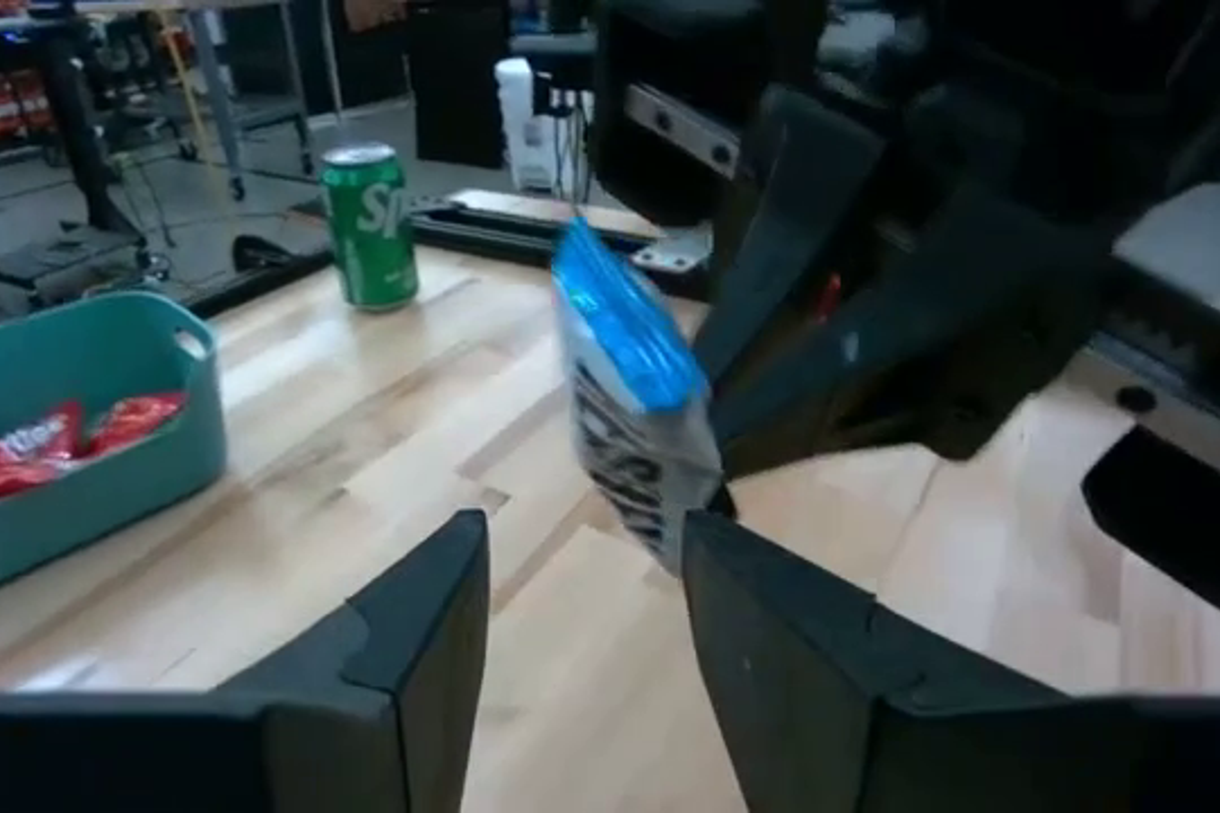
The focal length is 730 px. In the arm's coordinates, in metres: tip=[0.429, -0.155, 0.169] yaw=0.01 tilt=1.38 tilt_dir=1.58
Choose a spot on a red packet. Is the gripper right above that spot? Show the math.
Red packet: at (141, 414)
Going straight down, the gripper lands at: (589, 540)
Offset right in the picture ≈ -0.234 m
Offset up in the picture ≈ 0.283 m
Picture right, in the arm's axes = (cos(yaw), sin(yaw)) = (cos(0.01), sin(0.01)) = (1.000, 0.010)
Picture up, in the arm's axes = (-sin(yaw), cos(yaw)) = (-0.010, 1.000)
Move = offset right * picture right + offset up * picture up = -0.234 * (1.000, 0.010) + 0.283 * (-0.010, 1.000) = (-0.237, 0.281) m
Target = tip + move = (0.429, -0.155) + (-0.237, 0.281) = (0.192, 0.126) m
Length of the move = sqrt((-0.237)^2 + 0.281^2) = 0.368 m
Lined up (within 0.02 m)? 0.368 >= 0.02, so no
